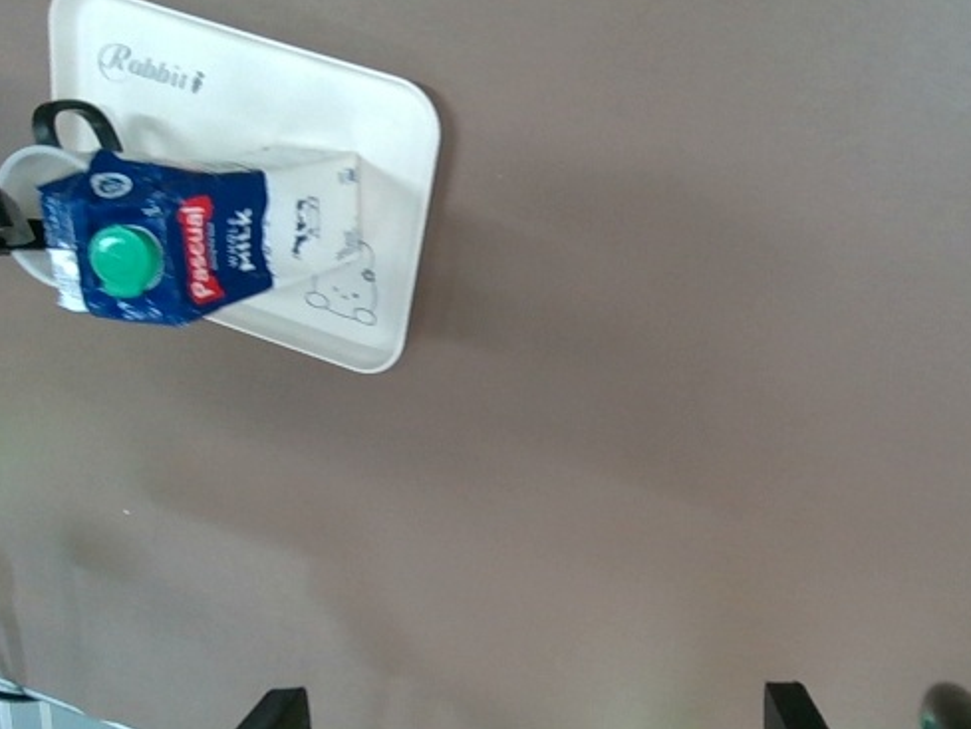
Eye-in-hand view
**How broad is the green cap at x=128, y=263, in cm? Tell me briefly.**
Measured across, the green cap at x=128, y=263 comes to 3.4 cm.

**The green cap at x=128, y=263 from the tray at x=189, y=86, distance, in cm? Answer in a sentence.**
The straight-line distance between the green cap at x=128, y=263 and the tray at x=189, y=86 is 24.2 cm.

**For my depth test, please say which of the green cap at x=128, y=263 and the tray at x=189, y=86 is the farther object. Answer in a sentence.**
Between the green cap at x=128, y=263 and the tray at x=189, y=86, the one lying at greater depth is the tray.

